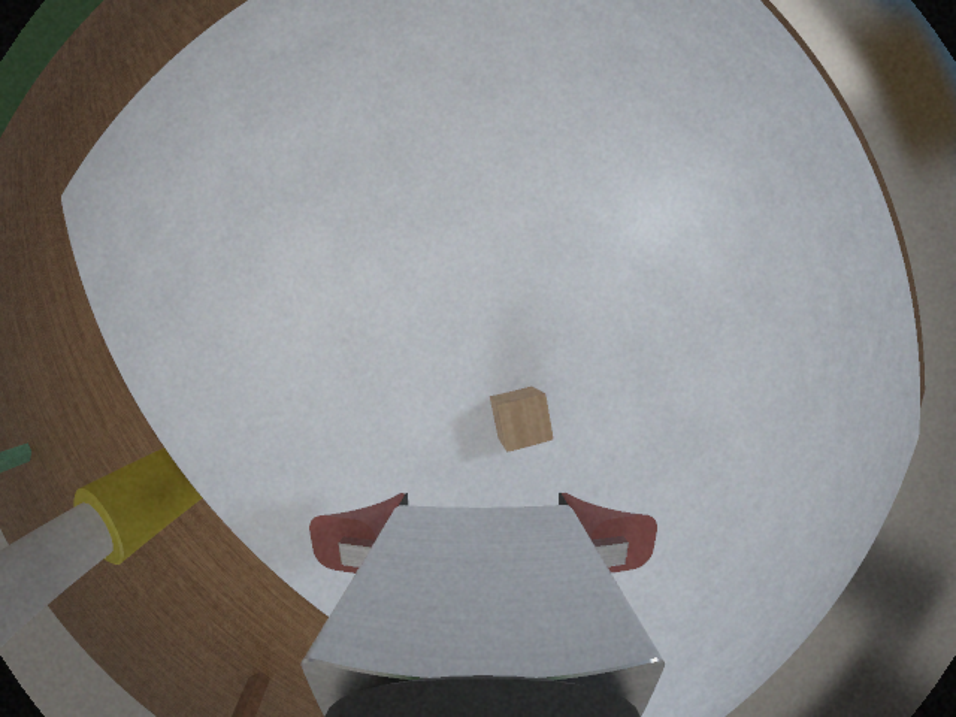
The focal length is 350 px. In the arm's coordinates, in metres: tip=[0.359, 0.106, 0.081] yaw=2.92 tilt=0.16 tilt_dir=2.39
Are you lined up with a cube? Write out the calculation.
Cube: at (522, 418)
Going straight down, the gripper lands at: (465, 444)
Gap right in the picture ~ 0.031 m
Gap up in the picture ~ 0.023 m
Picture right, in the arm's axes = (cos(yaw), sin(yaw)) = (cos(2.92), sin(2.92)) = (-0.976, 0.220)
Picture up, in the arm's axes = (-sin(yaw), cos(yaw)) = (-0.220, -0.976)
Move = gap right * picture right + gap up * picture up = 0.031 * (-0.976, 0.220) + 0.023 * (-0.220, -0.976) = (-0.035, -0.016) m
New position = tip + move = (0.359, 0.106) + (-0.035, -0.016) = (0.324, 0.090) m
Length of the move = sqrt((-0.035)**2 + (-0.016)**2) = 0.038 m
Lined up (within 0.02 m)? 0.038 >= 0.02, so no
